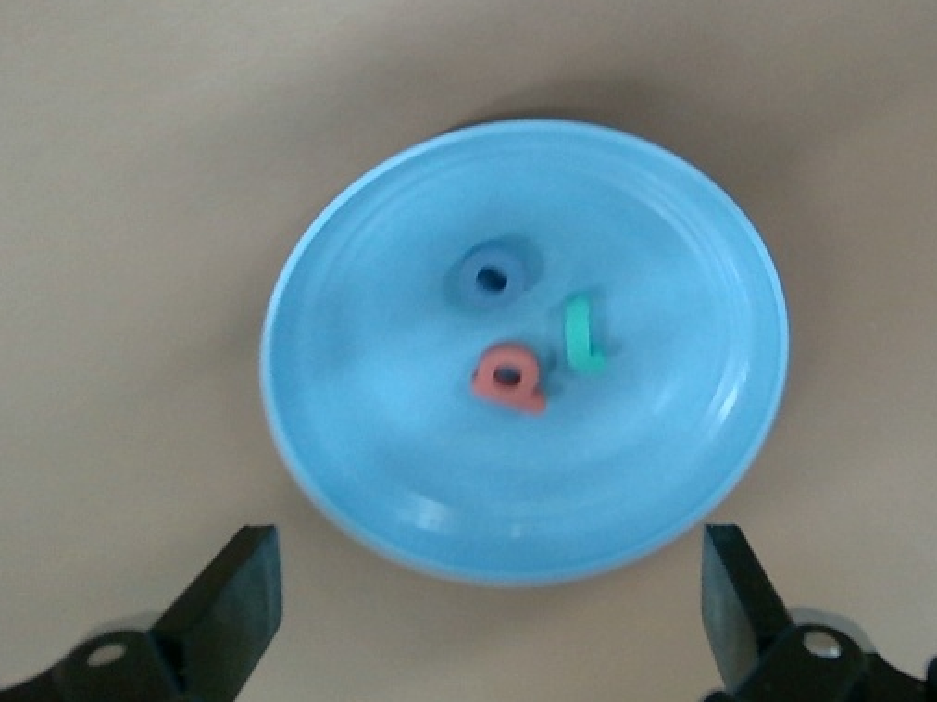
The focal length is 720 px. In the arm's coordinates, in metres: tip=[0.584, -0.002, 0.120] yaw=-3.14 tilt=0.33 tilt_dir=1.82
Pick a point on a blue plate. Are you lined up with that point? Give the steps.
Blue plate: at (456, 250)
Where the gripper would land: (484, 308)
Gap right in the image: about -0.009 m
Gap up in the image: about 0.023 m
Image right, in the arm's axes = (cos(yaw), sin(yaw)) = (cos(-3.14), sin(-3.14)) = (-1.000, -0.002)
Image up, in the arm's axes = (-sin(yaw), cos(yaw)) = (0.002, -1.000)
Move = gap right * image right + gap up * image up = -0.009 * (-1.000, -0.002) + 0.023 * (0.002, -1.000) = (0.009, -0.023) m
Target = tip + move = (0.584, -0.002) + (0.009, -0.023) = (0.593, -0.025) m
Distance to move = sqrt(0.009^2 + (-0.023)^2) = 0.025 m
Lined up (within 0.02 m)? 0.025 >= 0.02, so no
